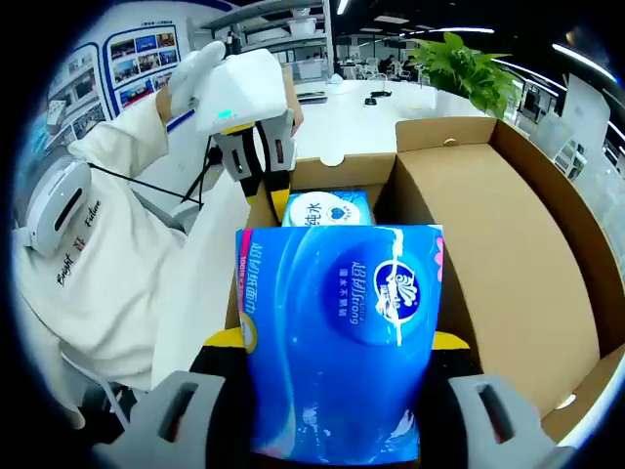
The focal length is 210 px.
Q: Depth of point [475, 288] minus depth of the blue soft tissue pack at [337, 332]? [centimeters] Leave out the unit.
A: 4.3
Q: For the log: distance between the blue soft tissue pack at [337, 332] and the EDI wet-wipe pack at [327, 208]? [centimeters] Leave out the unit.
A: 15.9
Q: What's the distance from my viewpoint to the EDI wet-wipe pack at [327, 208]? [centimeters] Leave out the unit.
A: 21.2
Q: What's the distance to point [378, 276] from the camera position? [centimeters] Leave out the unit.
A: 6.9
